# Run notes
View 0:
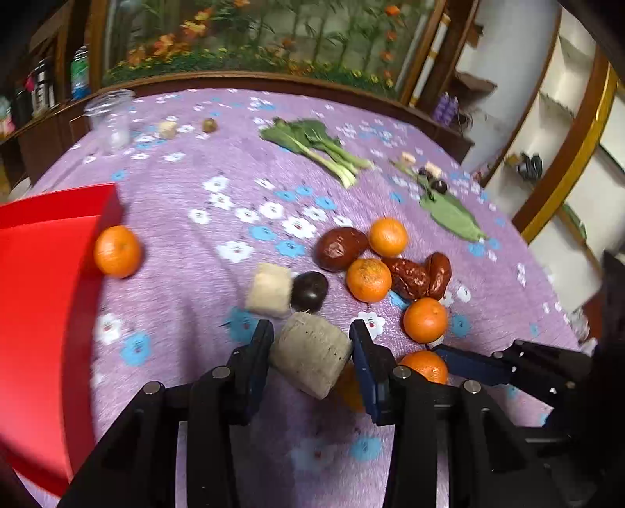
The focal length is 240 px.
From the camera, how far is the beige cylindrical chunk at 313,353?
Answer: 10.1 cm.
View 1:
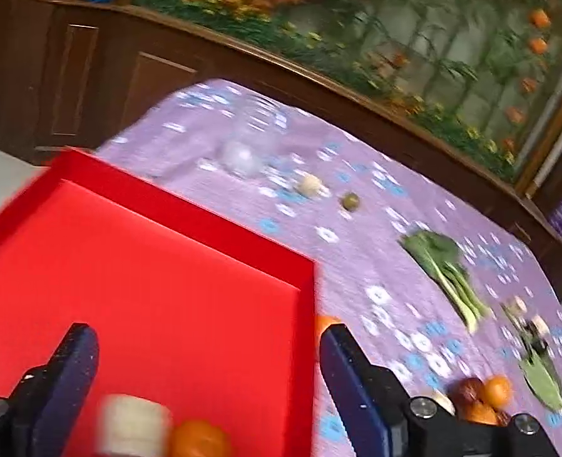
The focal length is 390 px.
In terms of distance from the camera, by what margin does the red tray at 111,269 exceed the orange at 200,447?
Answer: 8.6 cm.
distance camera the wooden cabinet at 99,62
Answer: 128.0 cm.
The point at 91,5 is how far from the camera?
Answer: 109.0 cm.
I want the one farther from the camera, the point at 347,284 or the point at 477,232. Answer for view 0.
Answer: The point at 477,232.
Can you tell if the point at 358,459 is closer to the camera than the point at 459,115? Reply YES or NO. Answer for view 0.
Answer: YES.
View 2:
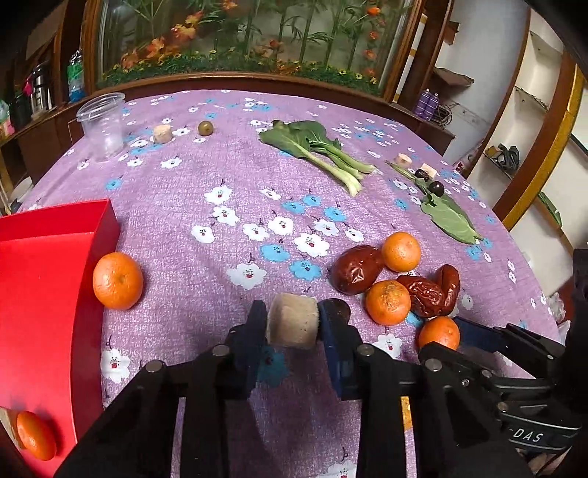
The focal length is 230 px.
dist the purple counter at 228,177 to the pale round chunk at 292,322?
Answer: 17.6 cm.
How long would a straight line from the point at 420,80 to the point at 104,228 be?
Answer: 175.4 cm.
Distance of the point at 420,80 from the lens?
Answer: 102.9 cm.
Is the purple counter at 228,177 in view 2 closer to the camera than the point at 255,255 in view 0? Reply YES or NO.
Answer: NO.
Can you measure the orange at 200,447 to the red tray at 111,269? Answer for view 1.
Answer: 14.4 cm.
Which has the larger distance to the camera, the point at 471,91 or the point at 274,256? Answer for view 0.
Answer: The point at 471,91.
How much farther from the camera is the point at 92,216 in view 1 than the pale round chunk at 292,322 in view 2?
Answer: 16.7 cm.
